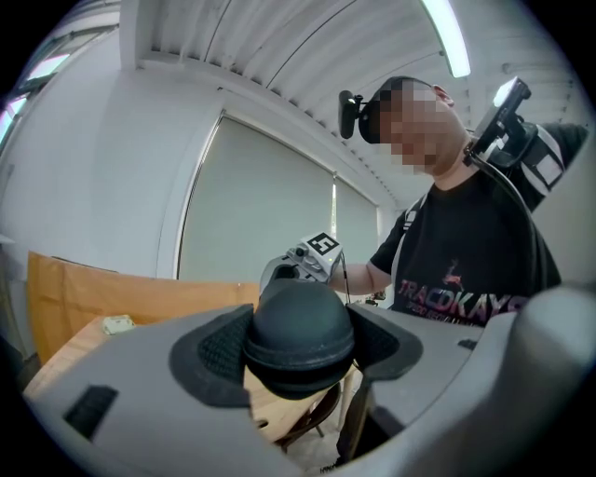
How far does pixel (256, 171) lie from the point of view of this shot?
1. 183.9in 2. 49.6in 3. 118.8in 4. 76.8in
2.
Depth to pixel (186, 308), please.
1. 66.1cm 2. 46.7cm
1.
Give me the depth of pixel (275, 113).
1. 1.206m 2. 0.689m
1.
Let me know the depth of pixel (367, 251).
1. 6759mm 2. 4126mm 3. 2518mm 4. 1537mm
3.
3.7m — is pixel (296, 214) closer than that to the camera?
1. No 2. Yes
2.
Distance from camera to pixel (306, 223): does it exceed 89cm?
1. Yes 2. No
1.
